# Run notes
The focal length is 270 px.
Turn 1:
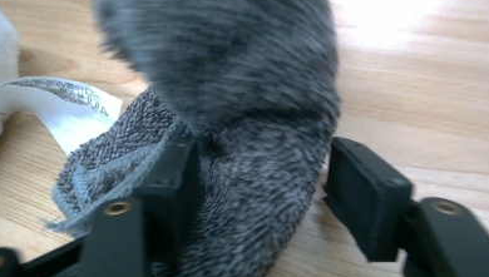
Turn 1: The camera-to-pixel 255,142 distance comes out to 9 cm.
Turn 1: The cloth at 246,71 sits 7 cm from the camera.
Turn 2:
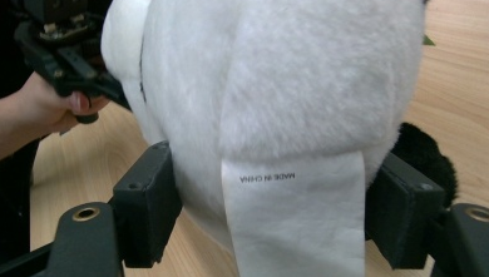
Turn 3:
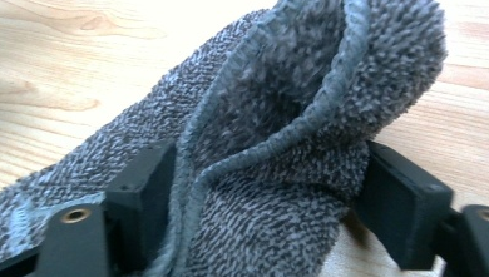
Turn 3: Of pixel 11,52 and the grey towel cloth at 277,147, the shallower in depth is the grey towel cloth at 277,147.
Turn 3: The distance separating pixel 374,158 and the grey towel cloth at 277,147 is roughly 3 cm.
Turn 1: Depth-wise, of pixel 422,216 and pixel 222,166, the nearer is pixel 422,216.
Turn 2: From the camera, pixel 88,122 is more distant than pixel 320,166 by 23 cm.
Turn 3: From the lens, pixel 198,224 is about 8 cm away.
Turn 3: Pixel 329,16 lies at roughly 7 cm from the camera.
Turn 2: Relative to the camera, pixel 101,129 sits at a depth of 42 cm.
